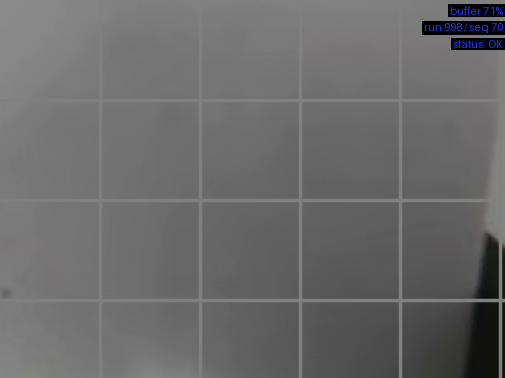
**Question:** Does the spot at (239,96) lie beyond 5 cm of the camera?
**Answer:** Yes.

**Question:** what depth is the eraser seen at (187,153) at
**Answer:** Maybe 9.0 cm.

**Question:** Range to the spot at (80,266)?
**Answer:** Close to 9.3 cm.

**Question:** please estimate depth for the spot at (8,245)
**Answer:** The depth is 9.2 cm.

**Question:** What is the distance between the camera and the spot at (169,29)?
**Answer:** The camera is 8.6 cm from the spot at (169,29).

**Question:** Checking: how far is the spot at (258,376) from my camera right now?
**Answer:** About 9.9 cm.

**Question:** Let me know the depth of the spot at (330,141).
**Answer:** 9.1 cm or so.

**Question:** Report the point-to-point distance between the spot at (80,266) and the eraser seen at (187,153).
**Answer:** Approximately 1.6 cm.

